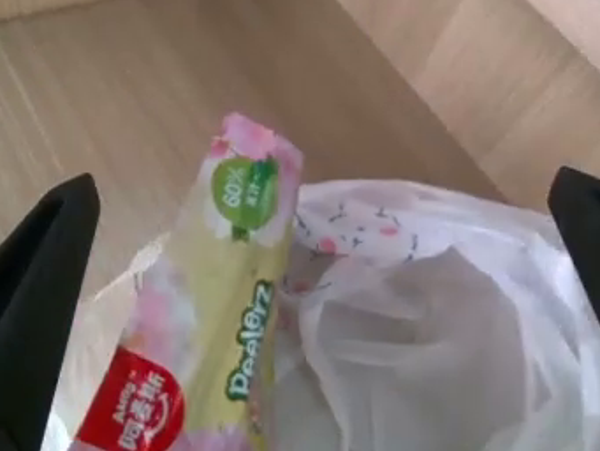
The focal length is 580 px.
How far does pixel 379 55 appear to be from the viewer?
569 mm

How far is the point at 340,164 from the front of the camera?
1.627 feet

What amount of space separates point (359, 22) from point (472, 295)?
1.024 ft

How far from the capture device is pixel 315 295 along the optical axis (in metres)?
0.398

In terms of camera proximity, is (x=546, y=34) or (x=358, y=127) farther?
(x=358, y=127)

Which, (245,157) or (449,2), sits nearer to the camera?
(245,157)

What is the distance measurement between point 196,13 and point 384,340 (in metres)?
0.353

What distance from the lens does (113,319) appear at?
0.973 feet

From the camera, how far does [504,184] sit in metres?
0.510

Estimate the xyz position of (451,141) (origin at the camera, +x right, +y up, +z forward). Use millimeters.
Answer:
(139, 78, 539)

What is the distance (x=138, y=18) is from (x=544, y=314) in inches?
16.59

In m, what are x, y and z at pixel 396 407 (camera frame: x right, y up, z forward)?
(0.065, -0.124, 0.395)

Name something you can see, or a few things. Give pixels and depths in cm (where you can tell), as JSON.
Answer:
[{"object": "pack", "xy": [234, 328]}, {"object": "bag", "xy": [454, 344], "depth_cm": 40.1}]

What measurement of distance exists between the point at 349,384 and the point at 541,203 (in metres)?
0.232

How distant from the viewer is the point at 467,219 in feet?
1.177

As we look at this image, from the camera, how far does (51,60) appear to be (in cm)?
47.5

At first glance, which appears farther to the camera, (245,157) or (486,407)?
(486,407)

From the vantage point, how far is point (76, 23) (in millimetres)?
502
